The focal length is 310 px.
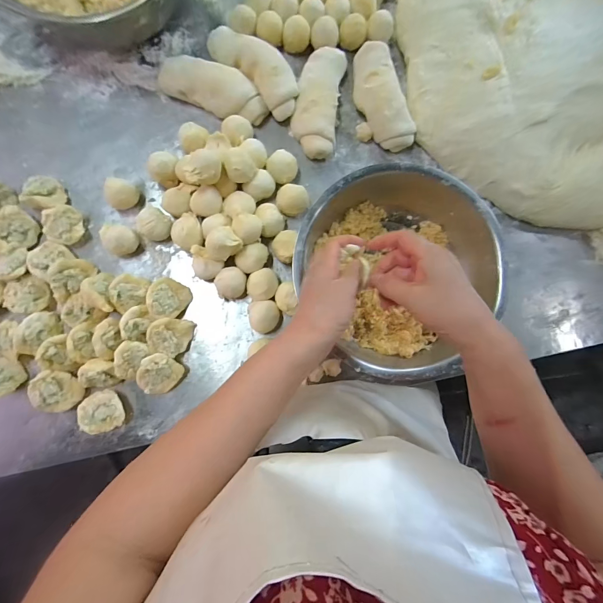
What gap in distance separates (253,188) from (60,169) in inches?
11.80

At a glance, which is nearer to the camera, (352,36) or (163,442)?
(163,442)

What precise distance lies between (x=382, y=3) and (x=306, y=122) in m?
0.278

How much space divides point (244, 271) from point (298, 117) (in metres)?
0.249

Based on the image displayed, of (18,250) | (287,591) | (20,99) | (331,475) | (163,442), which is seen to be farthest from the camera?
(20,99)

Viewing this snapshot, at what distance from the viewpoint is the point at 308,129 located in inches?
18.26

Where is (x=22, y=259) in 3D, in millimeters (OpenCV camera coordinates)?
(-387, -59, 431)

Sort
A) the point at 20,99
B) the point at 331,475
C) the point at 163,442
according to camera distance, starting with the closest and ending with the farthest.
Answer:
1. the point at 331,475
2. the point at 163,442
3. the point at 20,99

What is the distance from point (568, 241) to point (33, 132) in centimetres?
86.8

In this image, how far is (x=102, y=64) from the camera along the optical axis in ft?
1.588

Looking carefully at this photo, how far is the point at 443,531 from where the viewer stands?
0.575 ft

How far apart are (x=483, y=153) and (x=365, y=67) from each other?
0.729 ft

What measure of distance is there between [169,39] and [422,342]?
0.611 metres

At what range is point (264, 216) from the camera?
18.00 inches

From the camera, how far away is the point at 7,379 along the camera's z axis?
430mm

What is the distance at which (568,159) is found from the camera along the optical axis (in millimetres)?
466

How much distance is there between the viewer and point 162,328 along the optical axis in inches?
16.80

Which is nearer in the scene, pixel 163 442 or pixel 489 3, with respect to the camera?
pixel 163 442

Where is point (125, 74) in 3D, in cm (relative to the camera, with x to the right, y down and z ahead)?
(-27.5, -35.5, 48.6)

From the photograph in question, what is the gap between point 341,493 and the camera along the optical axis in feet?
0.613

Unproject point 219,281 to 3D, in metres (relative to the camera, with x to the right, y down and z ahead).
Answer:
(-0.117, -0.029, 0.442)

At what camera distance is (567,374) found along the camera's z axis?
1499mm

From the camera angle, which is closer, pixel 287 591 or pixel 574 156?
pixel 287 591
